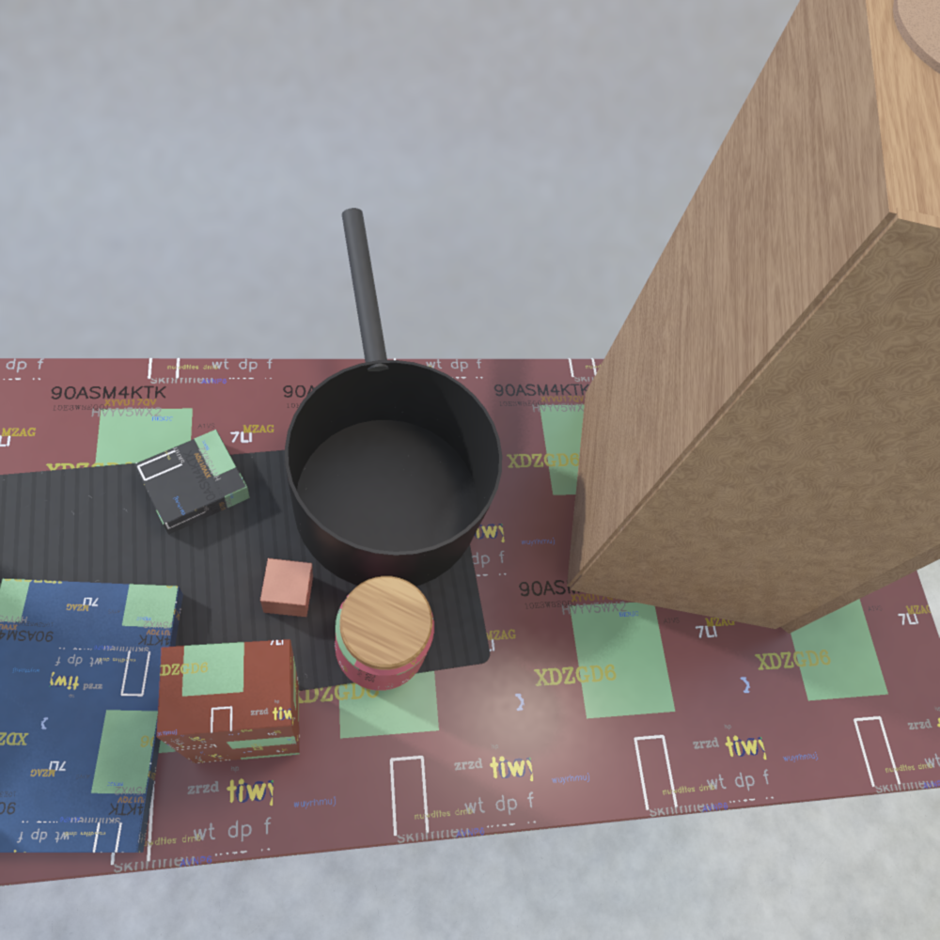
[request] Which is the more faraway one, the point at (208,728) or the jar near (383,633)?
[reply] jar near (383,633)
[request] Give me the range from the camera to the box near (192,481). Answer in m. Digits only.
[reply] 0.805
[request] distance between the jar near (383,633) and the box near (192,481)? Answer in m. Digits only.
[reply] 0.257
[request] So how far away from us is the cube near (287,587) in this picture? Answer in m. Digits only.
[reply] 0.762
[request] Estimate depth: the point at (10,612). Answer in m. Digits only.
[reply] 0.731
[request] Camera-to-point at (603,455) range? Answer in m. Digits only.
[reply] 0.802
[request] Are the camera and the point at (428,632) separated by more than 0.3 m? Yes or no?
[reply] Yes
